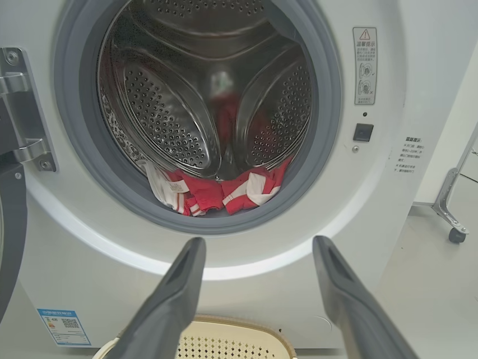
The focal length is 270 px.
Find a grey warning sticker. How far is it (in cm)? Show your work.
Location: (365, 66)
Endpoints: (364, 26), (366, 104)
Size in the image = √((366 − 364)² + (104 − 26)²) = 78 px
Real size ≈ 7.8 cm
Depth = focal length × real size / size in the image = 270 × 7.8 / 78 = 27.0 cm
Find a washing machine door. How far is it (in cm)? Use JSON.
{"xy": [13, 224], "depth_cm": 27.8}
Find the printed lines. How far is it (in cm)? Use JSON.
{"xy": [405, 155], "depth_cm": 32.5}
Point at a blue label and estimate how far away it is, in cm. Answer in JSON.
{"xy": [63, 327], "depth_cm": 44.8}
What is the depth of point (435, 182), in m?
1.040
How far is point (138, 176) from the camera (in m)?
0.395
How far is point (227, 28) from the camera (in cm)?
48.2
